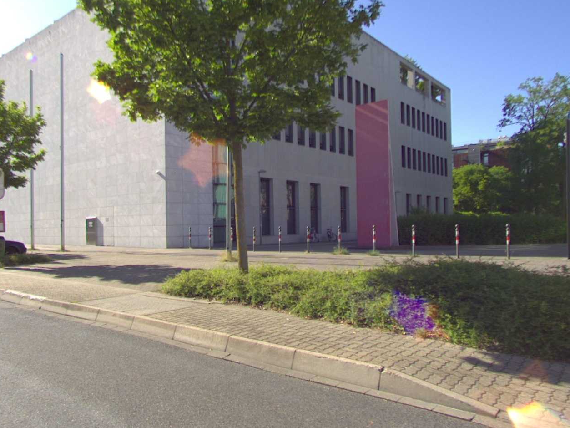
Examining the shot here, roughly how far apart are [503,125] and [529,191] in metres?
8.38

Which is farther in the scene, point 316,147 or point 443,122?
point 443,122

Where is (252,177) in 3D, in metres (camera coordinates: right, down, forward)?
(-2.14, -2.26, 29.18)

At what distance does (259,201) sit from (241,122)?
1993 centimetres

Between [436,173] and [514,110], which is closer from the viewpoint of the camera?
[514,110]

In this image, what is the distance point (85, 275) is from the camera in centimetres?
1264

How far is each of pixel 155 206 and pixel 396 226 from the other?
41.1 feet

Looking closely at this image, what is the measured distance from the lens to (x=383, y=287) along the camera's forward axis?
6.53 metres

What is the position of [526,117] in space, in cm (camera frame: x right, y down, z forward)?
(2470, -967, 4886)

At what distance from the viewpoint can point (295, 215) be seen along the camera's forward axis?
110 ft

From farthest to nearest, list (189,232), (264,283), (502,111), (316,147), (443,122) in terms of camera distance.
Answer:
(443,122) → (502,111) → (316,147) → (189,232) → (264,283)

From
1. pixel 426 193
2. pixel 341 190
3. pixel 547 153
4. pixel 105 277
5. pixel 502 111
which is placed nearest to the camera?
pixel 105 277

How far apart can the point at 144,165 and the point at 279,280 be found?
18.7 metres

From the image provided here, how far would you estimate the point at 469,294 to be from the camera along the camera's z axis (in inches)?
226

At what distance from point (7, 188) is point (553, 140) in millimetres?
48909

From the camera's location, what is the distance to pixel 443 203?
58.6 meters

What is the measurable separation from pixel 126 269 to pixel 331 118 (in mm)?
9015

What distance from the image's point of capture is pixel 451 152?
61655 millimetres

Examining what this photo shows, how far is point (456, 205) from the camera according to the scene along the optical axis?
73.9m

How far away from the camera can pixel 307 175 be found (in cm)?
3438

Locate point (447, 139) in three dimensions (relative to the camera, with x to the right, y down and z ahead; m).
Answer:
(20.92, -9.43, 60.70)

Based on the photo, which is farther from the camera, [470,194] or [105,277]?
[470,194]

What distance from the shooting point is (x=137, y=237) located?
82.1 feet
